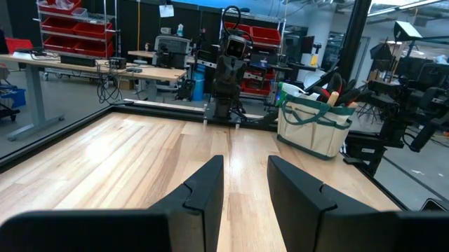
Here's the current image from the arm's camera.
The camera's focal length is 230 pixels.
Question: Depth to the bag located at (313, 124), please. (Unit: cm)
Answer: Estimated at 58.9 centimeters.

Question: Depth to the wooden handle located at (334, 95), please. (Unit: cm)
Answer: Estimated at 54.9 centimeters.

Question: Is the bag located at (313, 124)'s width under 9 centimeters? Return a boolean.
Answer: False

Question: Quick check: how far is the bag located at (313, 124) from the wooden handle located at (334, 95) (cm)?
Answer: I get 8.8 centimeters.

